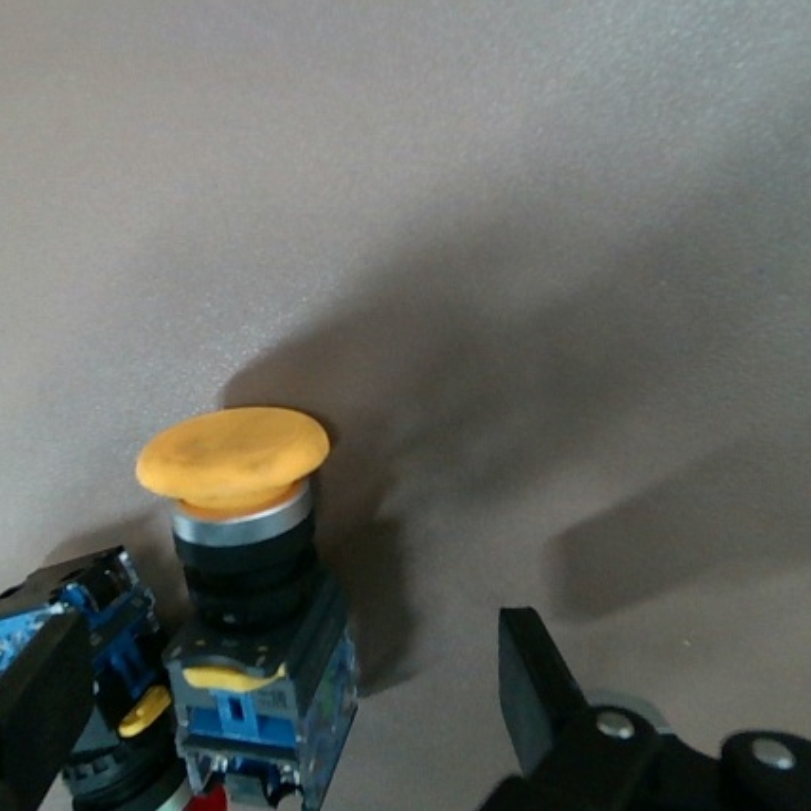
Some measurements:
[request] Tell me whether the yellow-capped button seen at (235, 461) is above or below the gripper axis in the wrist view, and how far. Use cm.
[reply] 4.3 up
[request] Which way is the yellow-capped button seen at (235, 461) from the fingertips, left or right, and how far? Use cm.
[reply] 1.0 left
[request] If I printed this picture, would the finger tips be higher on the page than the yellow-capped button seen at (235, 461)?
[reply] no
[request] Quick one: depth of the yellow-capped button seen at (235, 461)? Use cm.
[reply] 13.9
